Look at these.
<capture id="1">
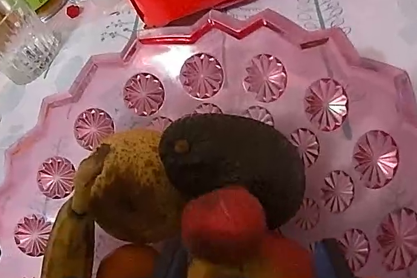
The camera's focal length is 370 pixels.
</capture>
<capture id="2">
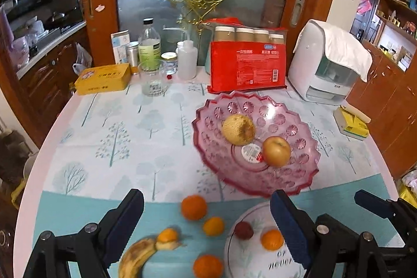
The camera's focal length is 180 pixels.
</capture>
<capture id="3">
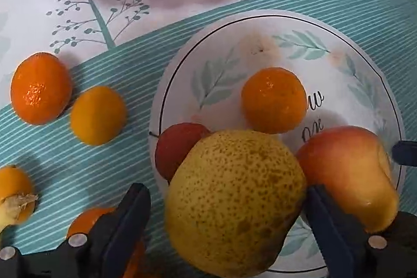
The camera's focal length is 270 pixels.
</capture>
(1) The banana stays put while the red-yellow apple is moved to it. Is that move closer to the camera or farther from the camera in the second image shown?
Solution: Closer
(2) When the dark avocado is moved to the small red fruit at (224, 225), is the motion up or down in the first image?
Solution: Down
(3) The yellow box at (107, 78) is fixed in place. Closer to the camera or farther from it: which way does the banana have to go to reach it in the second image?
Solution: Farther
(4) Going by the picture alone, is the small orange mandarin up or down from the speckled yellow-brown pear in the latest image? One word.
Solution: Up
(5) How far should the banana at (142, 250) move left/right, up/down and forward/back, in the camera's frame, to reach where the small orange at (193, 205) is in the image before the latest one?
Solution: 7.5 centimetres right, 5.9 centimetres up, 5.4 centimetres forward
